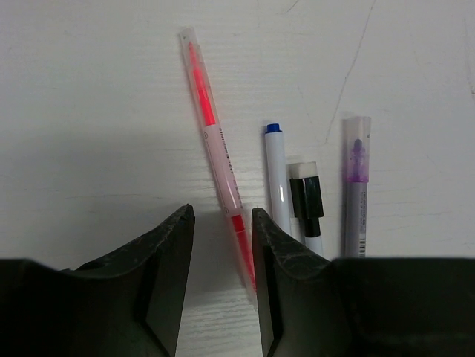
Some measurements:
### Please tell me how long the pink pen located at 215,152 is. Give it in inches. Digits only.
5.7

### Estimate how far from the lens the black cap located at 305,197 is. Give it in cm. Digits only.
15.9

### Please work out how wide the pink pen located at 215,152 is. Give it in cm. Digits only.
1.1

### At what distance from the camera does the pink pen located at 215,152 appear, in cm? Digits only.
15.4

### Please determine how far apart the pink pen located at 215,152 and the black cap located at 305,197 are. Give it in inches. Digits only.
2.1

